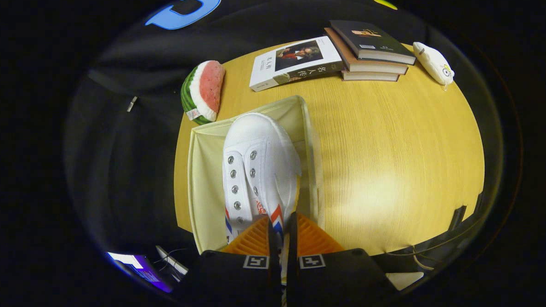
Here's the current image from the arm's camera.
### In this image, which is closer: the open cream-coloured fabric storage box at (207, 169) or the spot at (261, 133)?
The spot at (261, 133)

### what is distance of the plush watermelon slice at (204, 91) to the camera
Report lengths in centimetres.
40.2 cm

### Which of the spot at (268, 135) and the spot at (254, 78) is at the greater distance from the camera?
The spot at (254, 78)

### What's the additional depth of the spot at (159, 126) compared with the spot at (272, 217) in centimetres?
61.9 cm

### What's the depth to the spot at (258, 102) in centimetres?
41.7 cm

